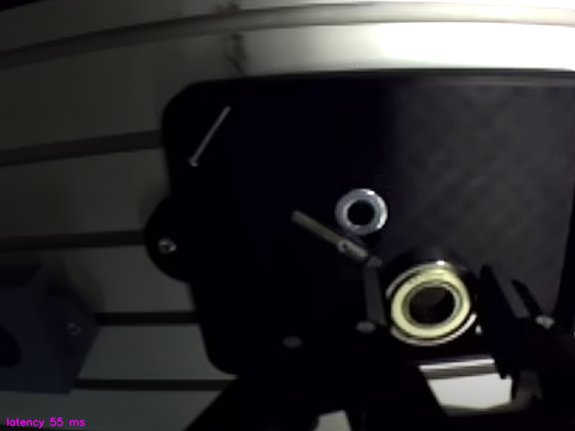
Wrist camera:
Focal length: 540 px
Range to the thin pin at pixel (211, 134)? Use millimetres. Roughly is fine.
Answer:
Approx. 236 millimetres.
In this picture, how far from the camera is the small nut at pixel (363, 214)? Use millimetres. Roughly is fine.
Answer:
Approx. 250 millimetres.
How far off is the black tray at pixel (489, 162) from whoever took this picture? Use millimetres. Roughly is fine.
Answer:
Approx. 237 millimetres.
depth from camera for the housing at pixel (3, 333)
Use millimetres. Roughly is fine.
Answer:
Approx. 285 millimetres.
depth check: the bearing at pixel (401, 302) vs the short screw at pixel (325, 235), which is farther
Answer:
The short screw.
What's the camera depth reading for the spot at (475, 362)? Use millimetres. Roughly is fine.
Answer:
Approx. 291 millimetres.
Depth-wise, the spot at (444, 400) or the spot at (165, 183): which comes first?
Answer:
The spot at (165, 183).
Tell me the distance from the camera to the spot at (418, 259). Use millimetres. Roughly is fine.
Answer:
Approx. 180 millimetres.
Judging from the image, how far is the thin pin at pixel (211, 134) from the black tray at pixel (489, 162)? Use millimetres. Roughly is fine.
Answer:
Approx. 127 millimetres.
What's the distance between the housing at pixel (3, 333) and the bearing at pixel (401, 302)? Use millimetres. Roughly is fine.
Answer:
Approx. 238 millimetres.
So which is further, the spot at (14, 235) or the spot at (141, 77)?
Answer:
The spot at (14, 235).
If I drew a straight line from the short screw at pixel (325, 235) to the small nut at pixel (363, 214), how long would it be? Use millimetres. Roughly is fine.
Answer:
Approx. 21 millimetres.
